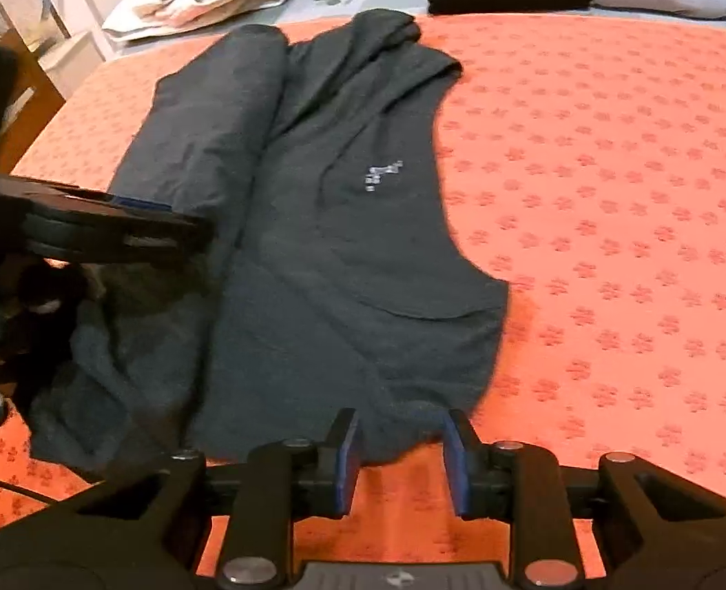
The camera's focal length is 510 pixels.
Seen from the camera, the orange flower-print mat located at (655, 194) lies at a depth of 272 mm.
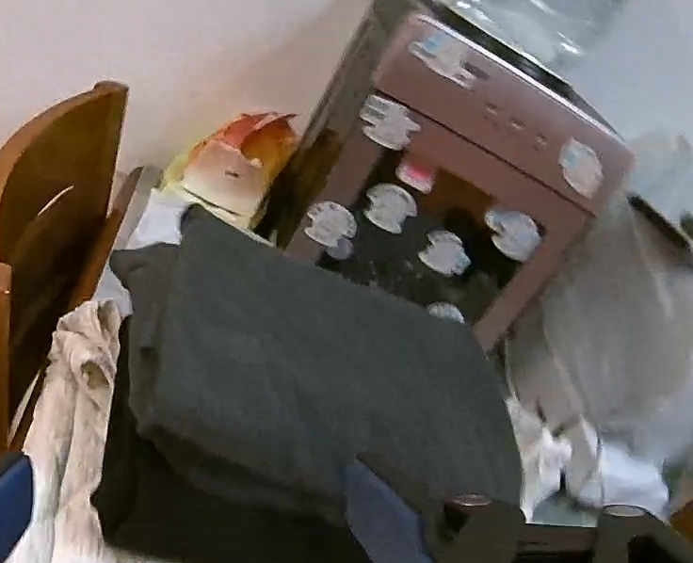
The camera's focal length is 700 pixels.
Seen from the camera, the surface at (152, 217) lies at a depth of 707 mm.
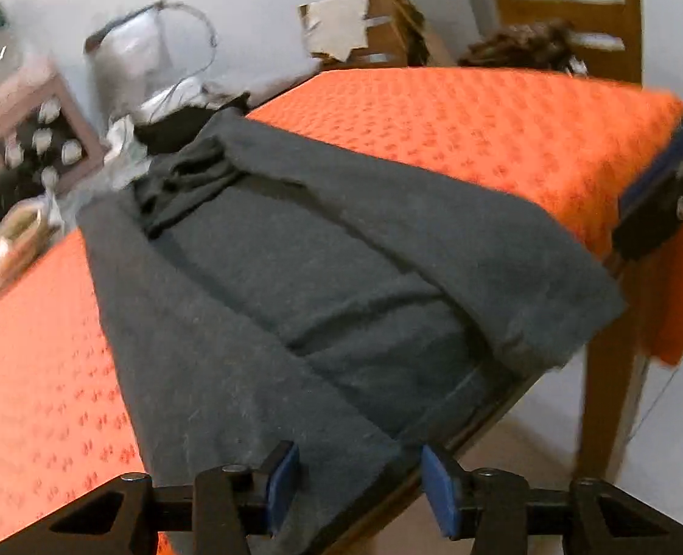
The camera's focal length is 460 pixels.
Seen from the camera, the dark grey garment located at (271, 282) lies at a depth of 267 mm.
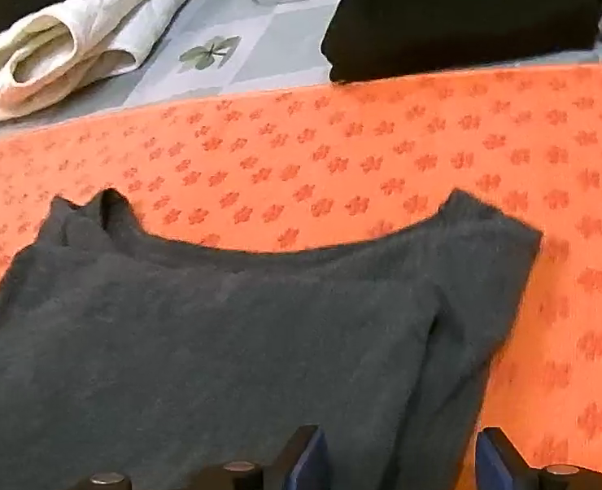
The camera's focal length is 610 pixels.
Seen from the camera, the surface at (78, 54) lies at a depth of 452 mm.
